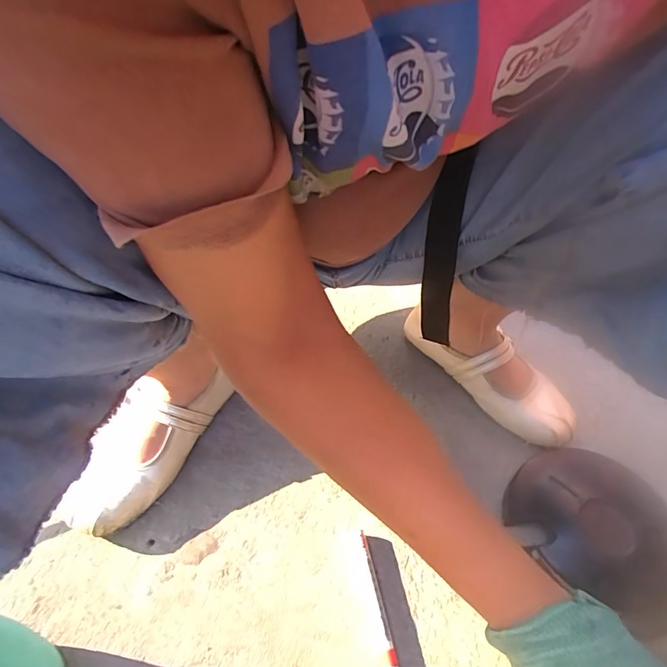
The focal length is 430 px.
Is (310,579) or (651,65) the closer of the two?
(651,65)

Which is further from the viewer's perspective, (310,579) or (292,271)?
(310,579)

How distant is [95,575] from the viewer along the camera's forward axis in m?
0.403

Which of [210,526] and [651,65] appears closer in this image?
[651,65]

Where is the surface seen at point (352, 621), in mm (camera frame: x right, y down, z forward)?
(17, 260, 382)

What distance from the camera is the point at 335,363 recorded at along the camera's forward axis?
26.5 centimetres

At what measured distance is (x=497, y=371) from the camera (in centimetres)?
52.2

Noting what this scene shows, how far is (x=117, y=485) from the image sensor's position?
0.427 m

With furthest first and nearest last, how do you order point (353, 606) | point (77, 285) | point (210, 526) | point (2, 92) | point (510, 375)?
point (510, 375) → point (210, 526) → point (353, 606) → point (77, 285) → point (2, 92)

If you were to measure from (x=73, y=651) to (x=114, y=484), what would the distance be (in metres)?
0.135

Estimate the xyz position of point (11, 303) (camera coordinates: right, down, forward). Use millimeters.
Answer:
(-123, -11, 170)

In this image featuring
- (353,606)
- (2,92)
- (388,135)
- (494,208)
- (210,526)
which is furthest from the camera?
(210,526)

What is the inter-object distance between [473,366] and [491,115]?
33.9cm

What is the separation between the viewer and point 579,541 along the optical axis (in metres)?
0.410

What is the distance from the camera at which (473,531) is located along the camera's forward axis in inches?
9.57

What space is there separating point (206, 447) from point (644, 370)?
0.447 metres

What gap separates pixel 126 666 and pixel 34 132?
16.11 inches

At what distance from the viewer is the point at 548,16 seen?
19.2cm

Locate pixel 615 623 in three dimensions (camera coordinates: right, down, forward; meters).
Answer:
(0.144, 0.149, 0.214)

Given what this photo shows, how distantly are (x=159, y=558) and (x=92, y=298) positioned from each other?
329mm

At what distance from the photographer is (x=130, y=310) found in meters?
0.221

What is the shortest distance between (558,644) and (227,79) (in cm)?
30.2

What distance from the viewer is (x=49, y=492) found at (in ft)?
0.867
